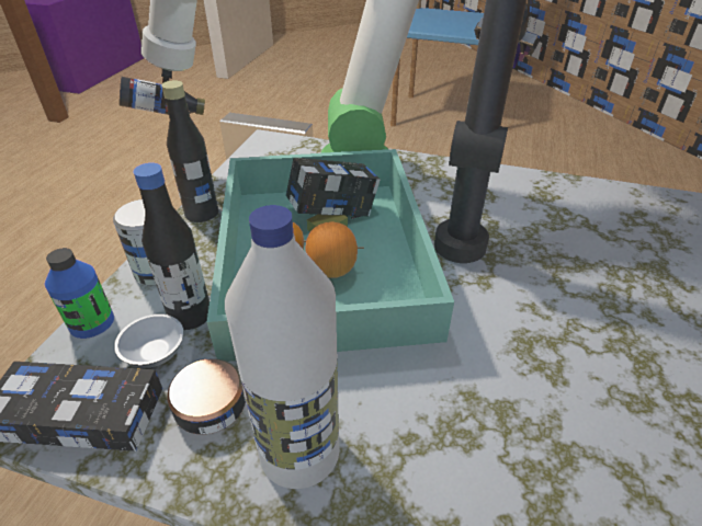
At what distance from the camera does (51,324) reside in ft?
4.971

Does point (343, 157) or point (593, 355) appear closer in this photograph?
point (593, 355)

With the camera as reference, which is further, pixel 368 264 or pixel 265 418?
pixel 368 264

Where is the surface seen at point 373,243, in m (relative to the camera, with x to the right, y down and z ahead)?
(0.037, -0.031, 0.827)

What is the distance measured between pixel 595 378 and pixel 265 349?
450mm

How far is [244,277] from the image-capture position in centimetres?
37.1

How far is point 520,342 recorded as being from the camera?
26.39 inches

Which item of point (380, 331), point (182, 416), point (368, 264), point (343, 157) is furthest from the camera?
point (343, 157)

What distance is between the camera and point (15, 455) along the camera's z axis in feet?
1.796

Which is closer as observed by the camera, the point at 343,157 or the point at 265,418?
the point at 265,418

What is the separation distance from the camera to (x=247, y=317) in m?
0.371

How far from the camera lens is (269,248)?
351mm

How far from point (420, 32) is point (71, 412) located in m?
2.145

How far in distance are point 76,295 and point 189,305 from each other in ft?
0.444

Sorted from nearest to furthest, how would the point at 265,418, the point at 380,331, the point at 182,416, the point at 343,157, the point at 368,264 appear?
the point at 265,418 → the point at 182,416 → the point at 380,331 → the point at 368,264 → the point at 343,157

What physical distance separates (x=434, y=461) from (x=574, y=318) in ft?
1.005

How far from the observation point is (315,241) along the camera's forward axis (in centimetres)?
71.5

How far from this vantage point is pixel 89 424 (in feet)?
1.748

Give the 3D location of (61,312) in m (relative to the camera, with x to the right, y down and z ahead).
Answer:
(-0.370, 0.064, 0.646)

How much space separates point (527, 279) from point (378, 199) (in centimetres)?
30.4

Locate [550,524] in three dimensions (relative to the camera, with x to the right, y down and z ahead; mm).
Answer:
(195, 256, 493)

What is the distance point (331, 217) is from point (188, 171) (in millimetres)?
243

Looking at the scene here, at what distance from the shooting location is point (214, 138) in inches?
96.27
